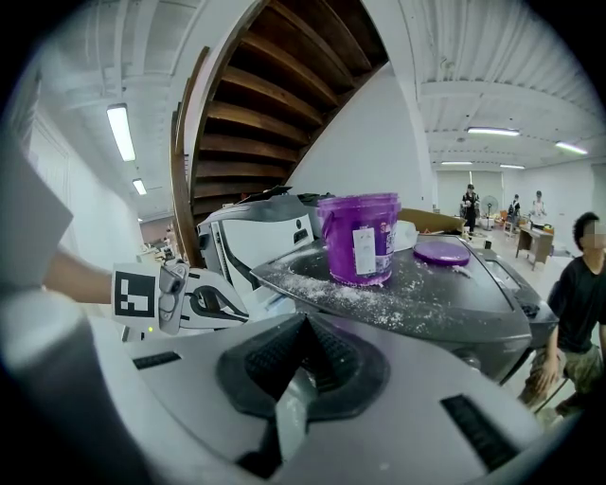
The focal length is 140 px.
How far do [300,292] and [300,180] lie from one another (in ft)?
5.994

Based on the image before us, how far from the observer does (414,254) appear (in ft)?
1.148

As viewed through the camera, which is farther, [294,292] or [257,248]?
[257,248]

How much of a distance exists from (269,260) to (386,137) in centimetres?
155.4

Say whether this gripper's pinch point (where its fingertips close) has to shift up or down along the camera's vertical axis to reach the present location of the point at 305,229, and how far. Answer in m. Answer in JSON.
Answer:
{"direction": "up", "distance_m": 0.135}

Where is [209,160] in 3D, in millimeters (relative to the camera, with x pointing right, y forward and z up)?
(-915, 1089, 784)

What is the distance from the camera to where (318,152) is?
155.8cm

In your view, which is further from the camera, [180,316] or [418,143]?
[418,143]

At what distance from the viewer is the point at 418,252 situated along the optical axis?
333 millimetres

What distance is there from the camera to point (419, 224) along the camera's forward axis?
0.877 m

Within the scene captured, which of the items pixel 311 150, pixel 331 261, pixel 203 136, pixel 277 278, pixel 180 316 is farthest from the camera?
pixel 311 150

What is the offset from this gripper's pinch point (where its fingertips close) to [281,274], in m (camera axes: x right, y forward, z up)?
(-0.056, 0.248, -0.025)

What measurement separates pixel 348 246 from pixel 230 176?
5.261 ft

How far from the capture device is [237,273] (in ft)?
2.235

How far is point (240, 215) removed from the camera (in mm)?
610

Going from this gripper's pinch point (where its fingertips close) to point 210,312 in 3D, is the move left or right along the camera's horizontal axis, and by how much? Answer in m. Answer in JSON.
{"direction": "left", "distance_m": 0.138}

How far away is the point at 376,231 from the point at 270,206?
0.536 meters

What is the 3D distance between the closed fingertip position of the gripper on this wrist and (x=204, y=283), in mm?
163

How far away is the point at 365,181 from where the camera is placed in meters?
1.389

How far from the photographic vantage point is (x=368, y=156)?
1279 mm

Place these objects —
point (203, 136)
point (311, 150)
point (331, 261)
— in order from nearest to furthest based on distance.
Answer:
point (331, 261)
point (203, 136)
point (311, 150)

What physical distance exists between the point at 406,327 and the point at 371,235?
14.5 centimetres

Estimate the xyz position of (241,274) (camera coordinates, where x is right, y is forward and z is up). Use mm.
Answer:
(-322, 669, -154)

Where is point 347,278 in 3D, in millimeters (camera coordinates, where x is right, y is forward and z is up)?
(79, 271, -70)

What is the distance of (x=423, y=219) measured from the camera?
842 millimetres

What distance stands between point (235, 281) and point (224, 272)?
9.0 cm

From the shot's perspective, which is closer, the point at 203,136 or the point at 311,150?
the point at 203,136
